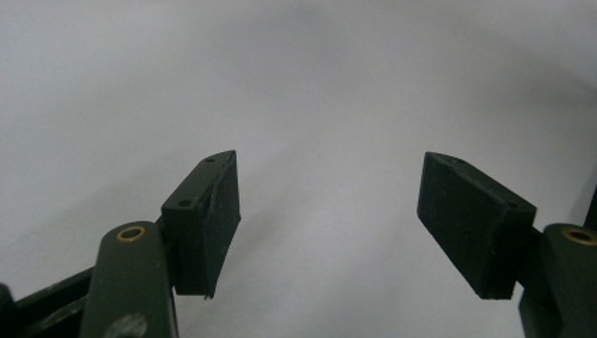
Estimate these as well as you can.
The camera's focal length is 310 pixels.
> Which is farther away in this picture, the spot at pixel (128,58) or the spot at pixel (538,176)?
The spot at pixel (538,176).
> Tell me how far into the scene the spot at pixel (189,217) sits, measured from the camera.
7.1 centimetres.
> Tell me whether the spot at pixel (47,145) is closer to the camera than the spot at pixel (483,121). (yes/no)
Yes.
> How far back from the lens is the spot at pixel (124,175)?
13.9 centimetres.
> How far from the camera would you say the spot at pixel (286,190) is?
15.8 centimetres.
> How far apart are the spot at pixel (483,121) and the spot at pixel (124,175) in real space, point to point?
23.4 centimetres.
